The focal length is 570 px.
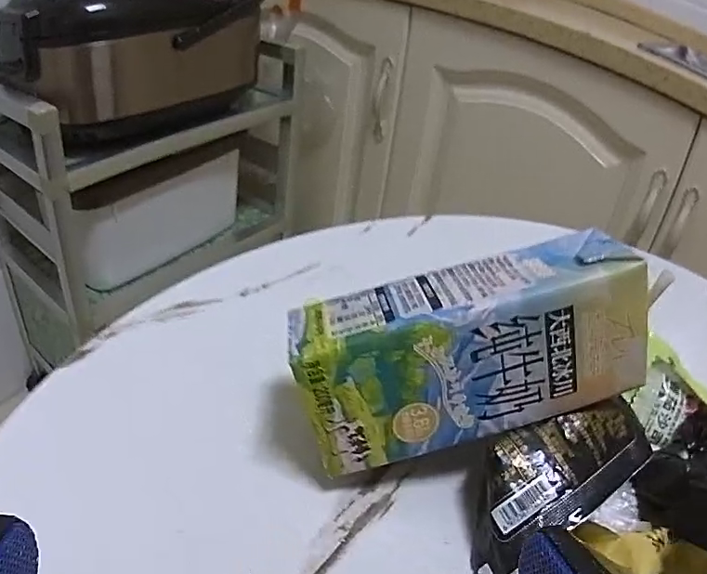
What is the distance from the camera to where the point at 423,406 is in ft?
0.723

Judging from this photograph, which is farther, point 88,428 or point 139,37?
point 139,37

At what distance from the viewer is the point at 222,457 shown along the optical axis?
243mm

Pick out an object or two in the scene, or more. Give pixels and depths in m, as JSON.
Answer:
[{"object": "rice cooker", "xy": [124, 45], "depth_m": 0.671}, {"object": "milk carton", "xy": [469, 361], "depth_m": 0.215}]

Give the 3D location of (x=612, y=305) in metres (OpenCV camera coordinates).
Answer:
(0.100, 0.004, 0.213)

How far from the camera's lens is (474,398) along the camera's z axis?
0.222 metres

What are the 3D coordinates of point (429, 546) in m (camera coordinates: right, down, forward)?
(0.033, 0.103, 0.221)

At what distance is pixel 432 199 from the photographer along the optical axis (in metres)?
0.991

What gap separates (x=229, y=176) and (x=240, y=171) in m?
0.081

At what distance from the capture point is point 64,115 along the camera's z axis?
69.8 centimetres

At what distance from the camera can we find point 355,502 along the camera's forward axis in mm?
234

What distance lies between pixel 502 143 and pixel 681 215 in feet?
0.937

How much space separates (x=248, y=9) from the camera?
787mm

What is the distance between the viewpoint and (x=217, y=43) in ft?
2.534

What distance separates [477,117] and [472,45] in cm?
11.1

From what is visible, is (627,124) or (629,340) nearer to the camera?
(629,340)

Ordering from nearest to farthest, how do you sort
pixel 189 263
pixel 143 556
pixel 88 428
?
1. pixel 143 556
2. pixel 88 428
3. pixel 189 263

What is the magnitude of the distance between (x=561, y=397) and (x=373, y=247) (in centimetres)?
18.7
